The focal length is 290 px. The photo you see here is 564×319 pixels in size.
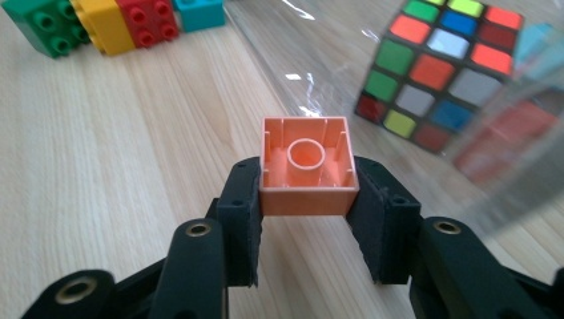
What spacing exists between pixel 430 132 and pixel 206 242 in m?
0.138

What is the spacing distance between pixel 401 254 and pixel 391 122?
0.108 metres

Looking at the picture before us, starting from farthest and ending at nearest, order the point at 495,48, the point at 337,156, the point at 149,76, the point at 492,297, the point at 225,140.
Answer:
the point at 149,76
the point at 225,140
the point at 495,48
the point at 337,156
the point at 492,297

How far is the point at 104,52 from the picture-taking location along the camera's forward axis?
0.197m

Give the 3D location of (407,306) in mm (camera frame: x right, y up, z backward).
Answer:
(53, -62, -121)

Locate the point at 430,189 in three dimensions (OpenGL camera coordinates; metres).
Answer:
(0.079, -0.016, -0.153)

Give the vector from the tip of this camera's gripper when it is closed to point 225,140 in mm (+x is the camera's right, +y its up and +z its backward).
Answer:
(-40, 17, -51)

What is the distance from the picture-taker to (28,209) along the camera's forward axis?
5.34 inches

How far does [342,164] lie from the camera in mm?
97

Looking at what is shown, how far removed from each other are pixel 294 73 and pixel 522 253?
0.159 meters

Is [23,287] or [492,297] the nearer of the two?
[492,297]

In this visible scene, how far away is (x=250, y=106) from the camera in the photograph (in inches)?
7.00

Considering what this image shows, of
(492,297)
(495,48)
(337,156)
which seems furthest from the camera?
(495,48)

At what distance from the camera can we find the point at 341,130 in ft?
0.329

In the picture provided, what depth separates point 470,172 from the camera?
0.513 ft

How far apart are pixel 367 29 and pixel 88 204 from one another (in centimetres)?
22.3

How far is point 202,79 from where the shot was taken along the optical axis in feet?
0.620

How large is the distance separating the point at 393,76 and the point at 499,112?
53 mm

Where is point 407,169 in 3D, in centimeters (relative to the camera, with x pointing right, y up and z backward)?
(6.9, -0.5, -15.9)

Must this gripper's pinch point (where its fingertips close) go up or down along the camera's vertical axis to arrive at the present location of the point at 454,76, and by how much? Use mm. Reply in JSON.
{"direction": "up", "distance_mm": 44}

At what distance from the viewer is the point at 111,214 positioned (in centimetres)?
13.6

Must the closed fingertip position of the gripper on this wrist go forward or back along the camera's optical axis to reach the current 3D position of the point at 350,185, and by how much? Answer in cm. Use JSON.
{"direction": "back", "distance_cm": 2.2}

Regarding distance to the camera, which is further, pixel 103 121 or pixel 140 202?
pixel 103 121

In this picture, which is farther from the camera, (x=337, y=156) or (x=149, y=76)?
(x=149, y=76)

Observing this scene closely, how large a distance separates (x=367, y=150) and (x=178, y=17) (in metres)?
0.165

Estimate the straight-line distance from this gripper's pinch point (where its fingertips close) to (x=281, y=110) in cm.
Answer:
7.5

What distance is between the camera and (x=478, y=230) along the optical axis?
0.142m
